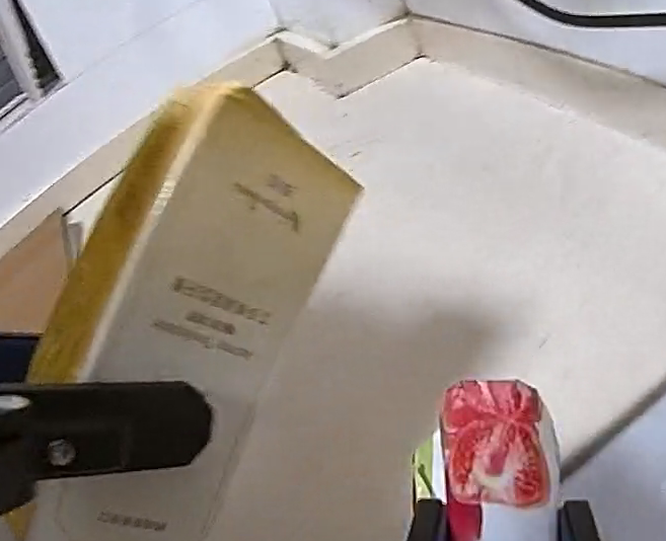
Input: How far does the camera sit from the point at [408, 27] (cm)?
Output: 53.3 centimeters
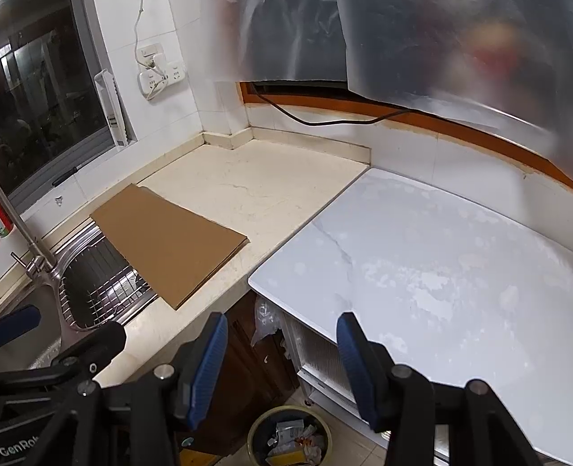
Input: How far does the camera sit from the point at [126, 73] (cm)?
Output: 58.4 centimeters
